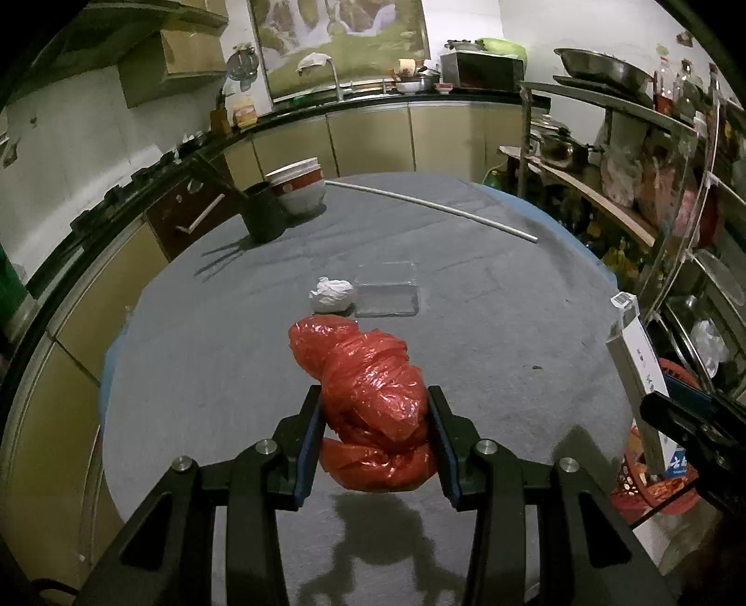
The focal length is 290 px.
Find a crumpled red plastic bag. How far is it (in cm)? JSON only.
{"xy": [369, 397], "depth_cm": 9.7}
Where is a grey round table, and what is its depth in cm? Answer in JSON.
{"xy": [489, 335], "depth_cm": 29.6}
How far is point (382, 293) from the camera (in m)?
0.37
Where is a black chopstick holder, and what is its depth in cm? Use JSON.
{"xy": [264, 212], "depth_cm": 48.2}
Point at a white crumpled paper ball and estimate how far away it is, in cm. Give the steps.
Pixel: (332, 295)
Opposite edges: (308, 295), (357, 296)
Size in pixels = sqrt((357 - 308)**2 + (296 - 295)**2) = 49 px
True size ~ 5.8 cm
Depth = focal length * true size / size in pixels = 290 * 5.8 / 49 = 34.3 cm
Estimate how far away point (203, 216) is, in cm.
81.3
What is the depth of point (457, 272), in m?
0.37
